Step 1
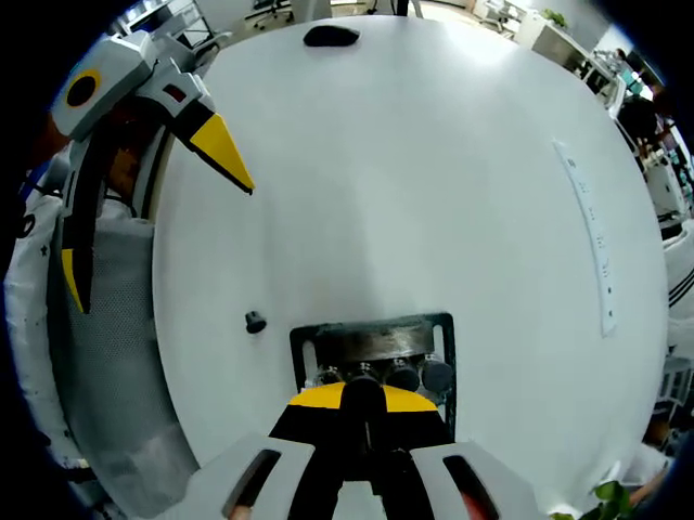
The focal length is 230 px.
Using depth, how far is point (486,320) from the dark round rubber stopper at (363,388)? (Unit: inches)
5.4
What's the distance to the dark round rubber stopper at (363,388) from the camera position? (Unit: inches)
4.3
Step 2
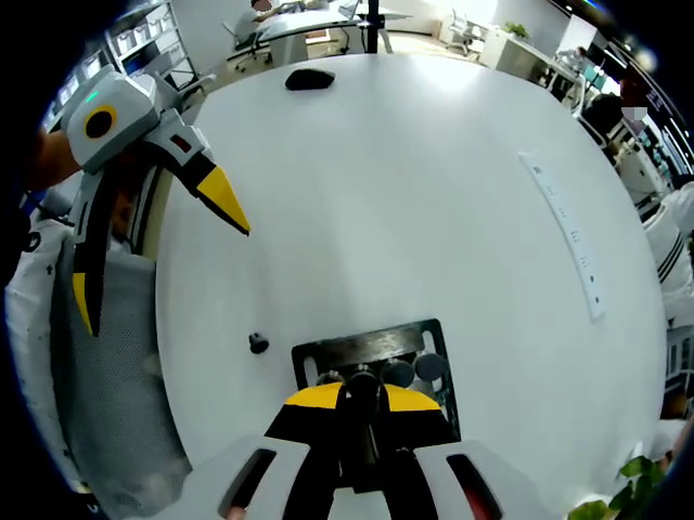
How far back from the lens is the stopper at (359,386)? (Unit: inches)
4.9
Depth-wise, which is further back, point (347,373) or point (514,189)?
point (514,189)
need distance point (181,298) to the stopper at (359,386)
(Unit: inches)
8.9
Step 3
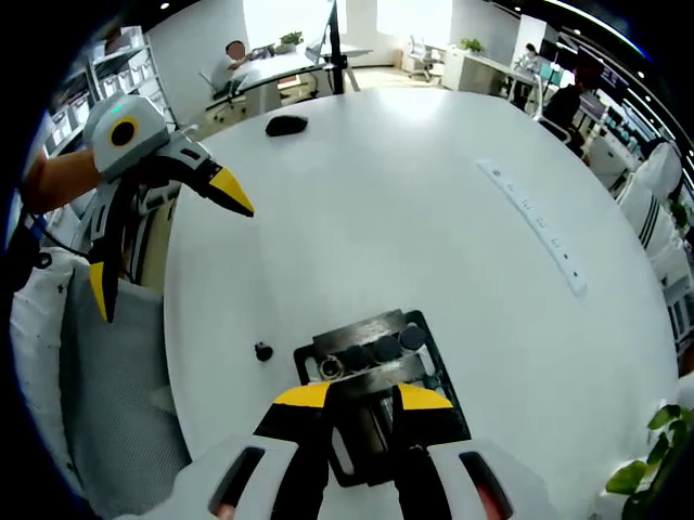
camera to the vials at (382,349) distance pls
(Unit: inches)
6.3
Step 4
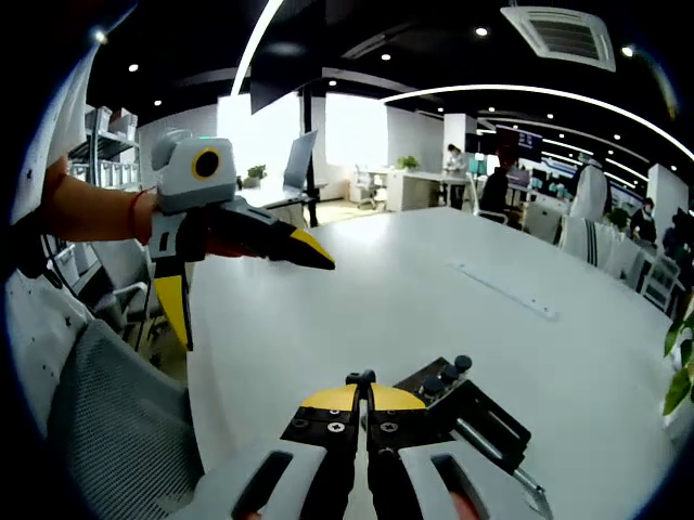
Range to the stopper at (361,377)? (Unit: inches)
4.8
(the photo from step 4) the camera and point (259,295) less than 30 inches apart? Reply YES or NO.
YES
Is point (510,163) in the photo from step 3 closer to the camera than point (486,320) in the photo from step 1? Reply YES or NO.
NO
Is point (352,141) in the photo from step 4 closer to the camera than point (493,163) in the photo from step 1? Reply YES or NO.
NO
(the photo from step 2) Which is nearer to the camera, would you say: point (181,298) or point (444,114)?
point (181,298)
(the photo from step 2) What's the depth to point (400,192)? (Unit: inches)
9.7
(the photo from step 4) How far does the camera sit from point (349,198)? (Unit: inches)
194.0
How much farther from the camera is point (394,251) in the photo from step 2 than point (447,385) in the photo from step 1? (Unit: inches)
4.2
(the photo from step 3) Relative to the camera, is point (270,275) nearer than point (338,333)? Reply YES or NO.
NO
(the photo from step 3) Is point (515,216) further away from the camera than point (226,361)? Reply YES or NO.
YES
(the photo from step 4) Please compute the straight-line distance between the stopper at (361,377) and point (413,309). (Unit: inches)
11.1
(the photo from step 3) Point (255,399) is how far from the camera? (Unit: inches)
7.7
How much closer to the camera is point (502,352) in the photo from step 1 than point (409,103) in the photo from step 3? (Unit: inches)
12.1
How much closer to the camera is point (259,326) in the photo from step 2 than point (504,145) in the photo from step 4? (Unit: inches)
67.5
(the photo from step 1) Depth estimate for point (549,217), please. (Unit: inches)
7.7
